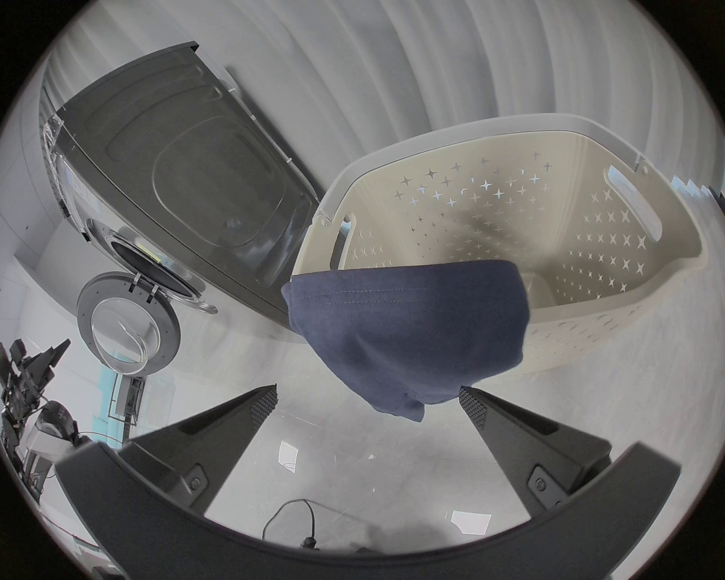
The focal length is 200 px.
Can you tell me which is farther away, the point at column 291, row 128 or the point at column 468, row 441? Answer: point at column 291, row 128
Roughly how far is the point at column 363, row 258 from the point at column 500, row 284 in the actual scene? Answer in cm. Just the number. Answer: 22
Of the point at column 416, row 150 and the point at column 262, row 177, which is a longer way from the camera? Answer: point at column 262, row 177
